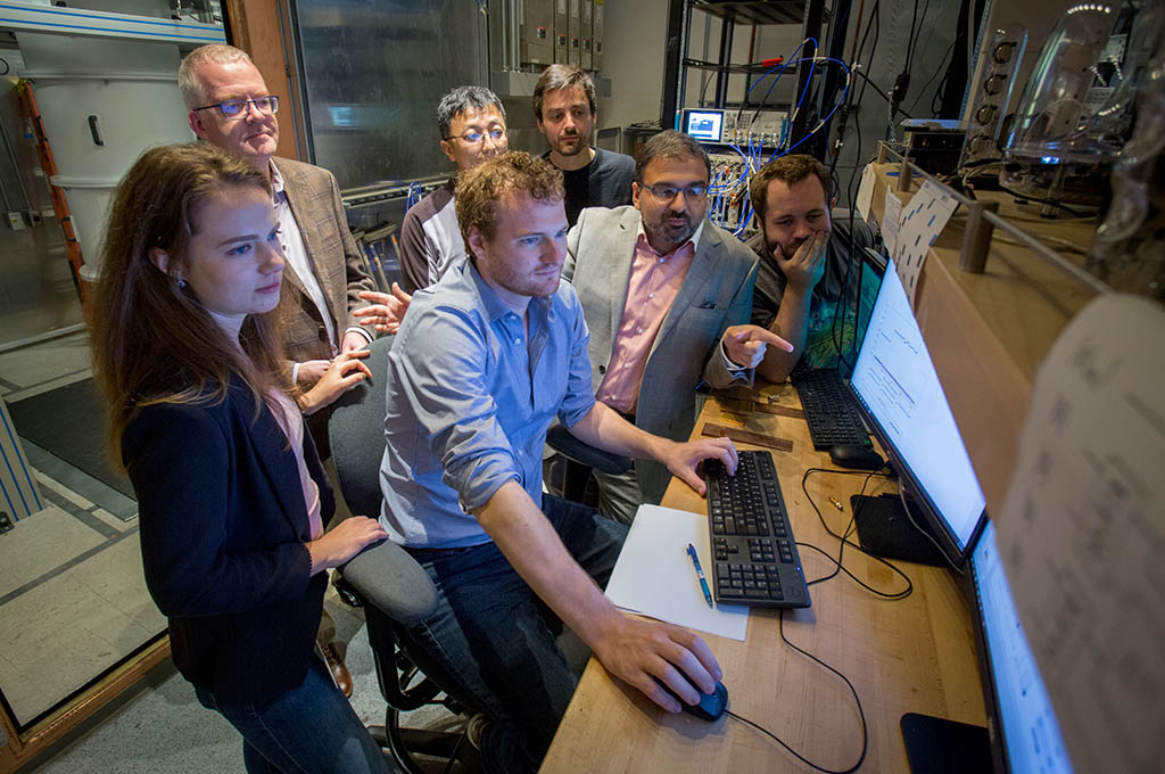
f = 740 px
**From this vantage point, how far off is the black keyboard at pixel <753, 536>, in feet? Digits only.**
4.7

